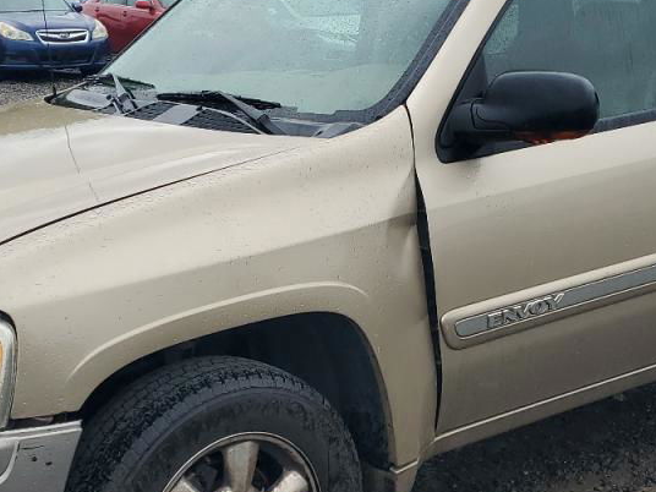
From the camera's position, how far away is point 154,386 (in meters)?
2.77

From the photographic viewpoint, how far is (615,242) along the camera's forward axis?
3.54 m

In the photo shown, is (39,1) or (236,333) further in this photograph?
(39,1)

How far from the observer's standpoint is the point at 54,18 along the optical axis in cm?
1820

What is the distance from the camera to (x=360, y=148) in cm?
312

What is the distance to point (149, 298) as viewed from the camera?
8.90ft

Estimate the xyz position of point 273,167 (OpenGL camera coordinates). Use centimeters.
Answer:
(-13, 18, -302)

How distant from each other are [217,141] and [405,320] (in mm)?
644

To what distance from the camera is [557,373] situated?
3557 mm

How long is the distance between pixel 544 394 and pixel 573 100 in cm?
90

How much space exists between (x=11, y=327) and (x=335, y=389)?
956 mm

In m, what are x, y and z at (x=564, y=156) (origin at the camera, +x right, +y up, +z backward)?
(0.64, 0.24, -3.46)

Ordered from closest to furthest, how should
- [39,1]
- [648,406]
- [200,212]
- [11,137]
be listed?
[200,212], [11,137], [648,406], [39,1]

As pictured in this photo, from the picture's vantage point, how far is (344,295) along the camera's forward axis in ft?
9.84

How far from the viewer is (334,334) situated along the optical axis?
315 cm

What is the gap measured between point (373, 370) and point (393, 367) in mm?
53

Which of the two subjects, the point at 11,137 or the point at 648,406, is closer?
the point at 11,137

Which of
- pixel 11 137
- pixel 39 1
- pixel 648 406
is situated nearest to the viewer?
pixel 11 137

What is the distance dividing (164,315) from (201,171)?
1.36 ft

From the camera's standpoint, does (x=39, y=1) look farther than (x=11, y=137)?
Yes

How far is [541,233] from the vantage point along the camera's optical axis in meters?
3.37

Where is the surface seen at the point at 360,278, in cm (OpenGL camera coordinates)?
(8, -8, -304)

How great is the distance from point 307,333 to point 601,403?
2.01 meters
